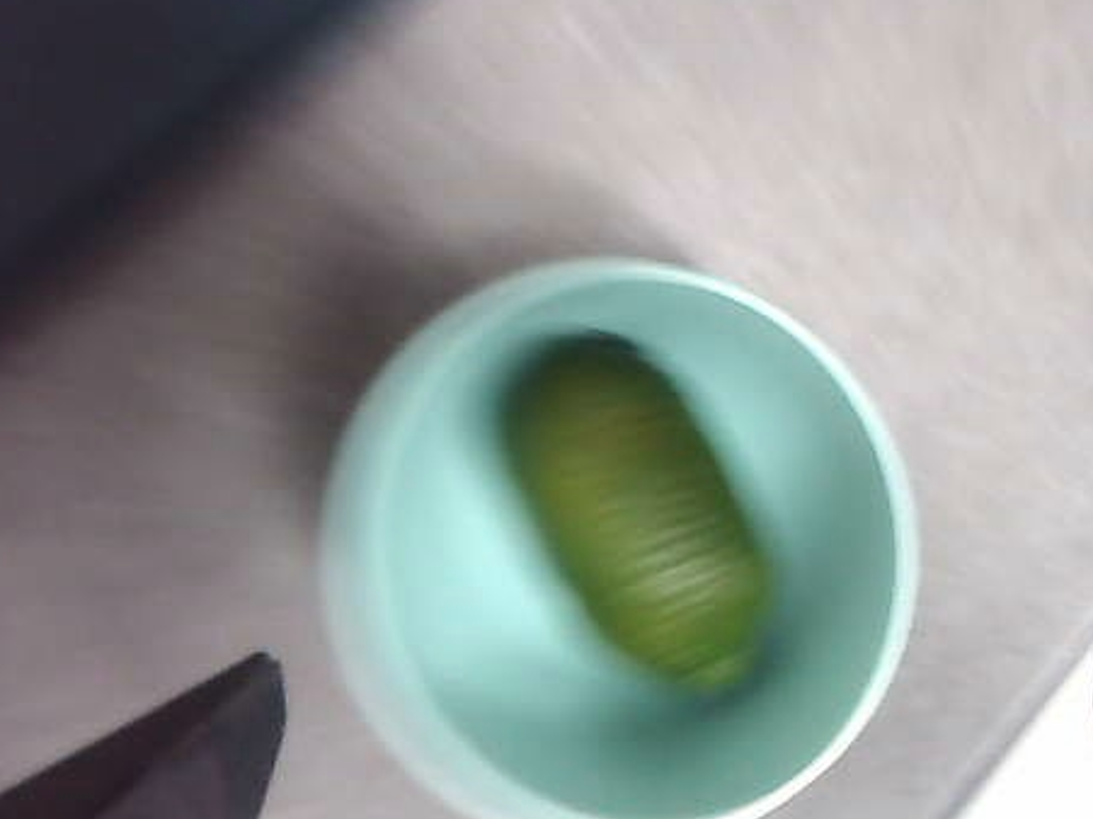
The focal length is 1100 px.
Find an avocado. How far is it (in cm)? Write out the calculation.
Location: (636, 514)
Opposite edges: (550, 354), (730, 684)
Size in the image = sqrt((730 - 550)**2 + (684 - 354)**2) = 376 px
Actual size ~ 8.6 cm
Distance from the camera = focal length * actual size / size in the image = 1100 * 8.6 / 376 = 25.2 cm
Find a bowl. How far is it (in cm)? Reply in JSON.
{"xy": [859, 534], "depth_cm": 25.6}
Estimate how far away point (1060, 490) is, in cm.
31.3
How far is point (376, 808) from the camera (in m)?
0.262
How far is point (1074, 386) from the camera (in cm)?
31.6
